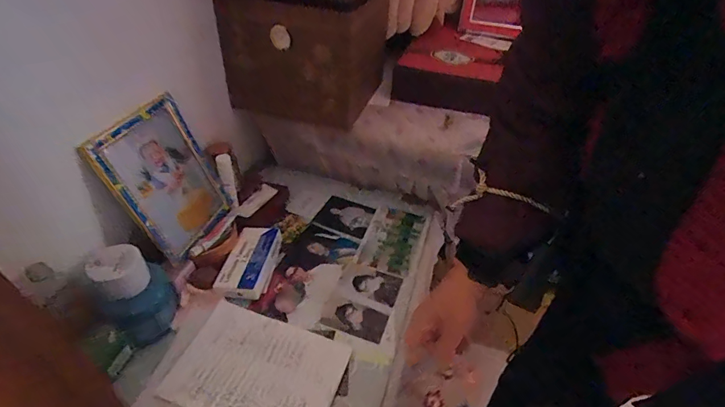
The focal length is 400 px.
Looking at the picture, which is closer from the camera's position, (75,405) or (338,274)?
(75,405)

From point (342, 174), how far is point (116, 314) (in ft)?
1.444

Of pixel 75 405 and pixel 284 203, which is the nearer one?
pixel 75 405

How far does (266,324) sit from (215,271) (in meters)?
0.112

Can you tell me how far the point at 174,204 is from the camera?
553 millimetres

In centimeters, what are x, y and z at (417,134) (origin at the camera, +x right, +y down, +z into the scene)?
(9.4, -11.8, 68.9)

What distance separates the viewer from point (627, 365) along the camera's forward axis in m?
0.401

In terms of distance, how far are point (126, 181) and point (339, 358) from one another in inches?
13.26

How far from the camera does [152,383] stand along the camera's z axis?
46.4cm

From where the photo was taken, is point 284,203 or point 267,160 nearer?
point 284,203

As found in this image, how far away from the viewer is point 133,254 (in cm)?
48.0

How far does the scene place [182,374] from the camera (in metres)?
0.478

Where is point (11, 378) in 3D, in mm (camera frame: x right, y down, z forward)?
(-234, 117, 270)

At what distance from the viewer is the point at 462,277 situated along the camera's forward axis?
1.315ft

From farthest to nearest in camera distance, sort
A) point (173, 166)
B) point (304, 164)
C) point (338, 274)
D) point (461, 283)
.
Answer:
1. point (304, 164)
2. point (338, 274)
3. point (173, 166)
4. point (461, 283)

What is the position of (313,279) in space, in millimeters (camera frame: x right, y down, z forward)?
(-74, 115, 608)

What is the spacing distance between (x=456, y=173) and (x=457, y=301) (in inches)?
12.20

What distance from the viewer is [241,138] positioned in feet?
2.430

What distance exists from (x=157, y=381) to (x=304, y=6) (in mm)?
534

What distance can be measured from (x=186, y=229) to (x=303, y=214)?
0.675 ft

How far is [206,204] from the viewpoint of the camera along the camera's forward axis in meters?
0.598

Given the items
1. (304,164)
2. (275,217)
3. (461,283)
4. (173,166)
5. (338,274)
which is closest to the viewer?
(461,283)

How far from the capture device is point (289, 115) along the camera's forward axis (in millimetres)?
728
